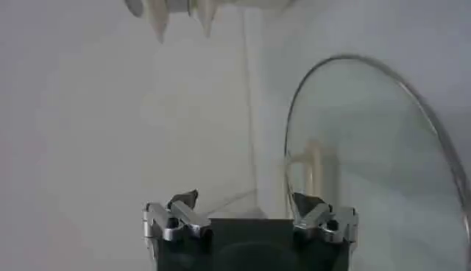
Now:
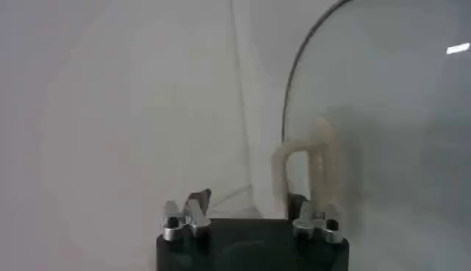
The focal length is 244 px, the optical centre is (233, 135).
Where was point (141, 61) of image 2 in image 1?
[162, 78]
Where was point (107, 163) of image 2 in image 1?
[130, 167]
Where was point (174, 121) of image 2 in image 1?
[189, 131]
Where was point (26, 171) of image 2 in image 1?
[60, 172]
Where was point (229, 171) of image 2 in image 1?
[237, 176]
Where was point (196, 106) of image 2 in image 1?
[208, 118]
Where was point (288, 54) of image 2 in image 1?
[290, 81]
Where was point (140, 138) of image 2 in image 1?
[159, 145]
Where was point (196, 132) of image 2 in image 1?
[208, 140]
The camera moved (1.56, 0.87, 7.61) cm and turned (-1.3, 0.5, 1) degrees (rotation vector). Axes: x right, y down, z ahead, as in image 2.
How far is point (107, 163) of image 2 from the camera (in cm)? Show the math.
In image 1: (130, 167)
Lens distortion: small
With the camera's turn undone = (130, 167) rotated by (1.3, -0.5, -1) degrees = (128, 163)
Shift in x = 128 - 107 = 21 px
Pixels from centre = 128 - 233 = -105 px
Depth = (focal length * move right - pixels from centre * move ahead) / shift = (244 * 1.56 - (-105) * 7.61) / 21 = (380.64 - (-799.05)) / 21 = 1179.69 / 21 = 56.2 cm
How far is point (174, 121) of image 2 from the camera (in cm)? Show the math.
In image 1: (189, 131)
Lens distortion: small
With the camera's turn undone = (189, 131) rotated by (1.3, -0.5, -1) degrees = (187, 126)
Shift in x = 187 - 174 = 13 px
Pixels from centre = 187 - 233 = -46 px
Depth = (focal length * move right - pixels from centre * move ahead) / shift = (244 * 1.56 - (-46) * 7.61) / 13 = (380.64 - (-350.06)) / 13 = 730.7 / 13 = 56.2 cm
